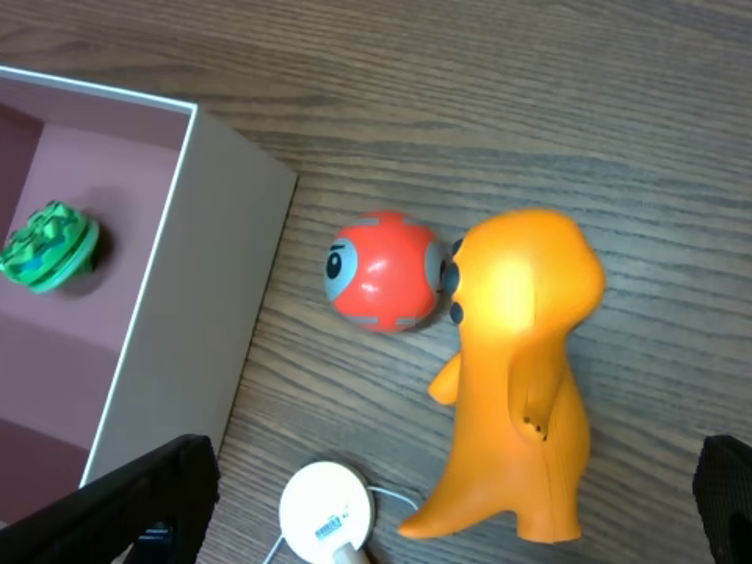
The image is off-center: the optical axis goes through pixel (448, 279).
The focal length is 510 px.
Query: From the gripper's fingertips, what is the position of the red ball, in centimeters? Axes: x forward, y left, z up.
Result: 13.1, 2.8, 4.1
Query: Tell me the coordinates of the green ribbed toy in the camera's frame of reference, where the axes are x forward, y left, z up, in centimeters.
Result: 27.5, 22.1, 1.2
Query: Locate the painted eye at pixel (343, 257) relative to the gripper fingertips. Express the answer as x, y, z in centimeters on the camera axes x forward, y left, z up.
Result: 13.3, 4.6, 4.5
